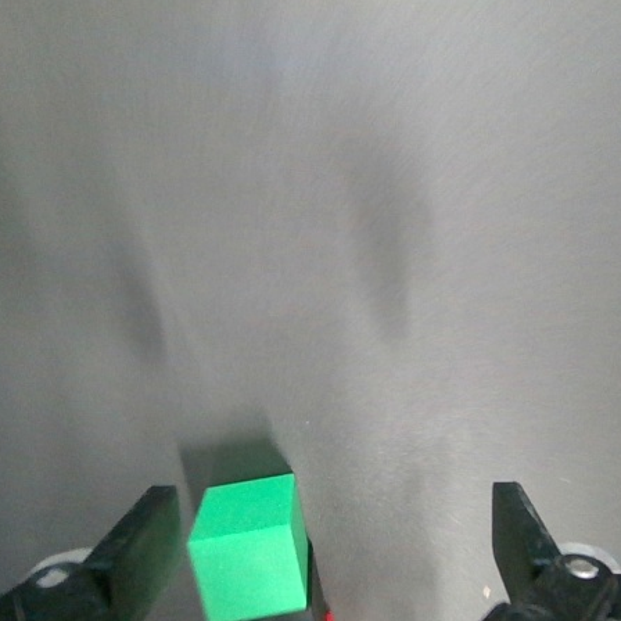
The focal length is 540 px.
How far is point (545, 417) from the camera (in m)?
0.226
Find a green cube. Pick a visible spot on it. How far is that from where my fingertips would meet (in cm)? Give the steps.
Where the fingertips would meet: at (337, 519), depth: about 16.4 cm
Green cube: at (248, 545), depth: about 19.0 cm
Forward = object depth - fingertip depth = 19.0 - 16.4 = 2.6 cm
Right of the fingertips: about -3.3 cm
Down from the fingertips: about 1.9 cm
Distance = sqrt(forward^2 + right^2 + down^2) = sqrt(2.6^2 + (-3.3)^2 + 1.9^2) = 4.6 cm
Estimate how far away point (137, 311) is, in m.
0.199
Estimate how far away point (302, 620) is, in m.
0.235
